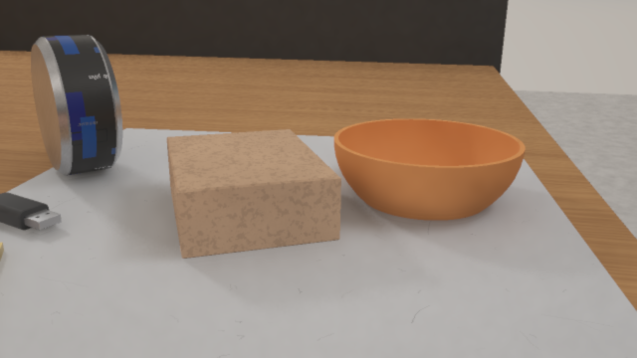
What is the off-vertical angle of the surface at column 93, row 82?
28 degrees

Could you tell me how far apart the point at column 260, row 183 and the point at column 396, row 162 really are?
6.9 cm

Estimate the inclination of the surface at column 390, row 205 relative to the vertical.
37 degrees

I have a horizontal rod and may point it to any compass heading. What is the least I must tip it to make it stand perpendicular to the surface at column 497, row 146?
12 degrees

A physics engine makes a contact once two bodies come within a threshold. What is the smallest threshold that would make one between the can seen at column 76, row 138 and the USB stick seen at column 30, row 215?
3.8 cm

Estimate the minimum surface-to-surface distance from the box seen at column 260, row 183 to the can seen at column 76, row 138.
3.2 cm

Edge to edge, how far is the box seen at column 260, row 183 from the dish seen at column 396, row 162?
1.4 cm

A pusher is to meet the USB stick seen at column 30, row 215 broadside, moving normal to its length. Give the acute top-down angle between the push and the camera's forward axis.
31 degrees

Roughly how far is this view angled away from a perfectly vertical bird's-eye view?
71 degrees

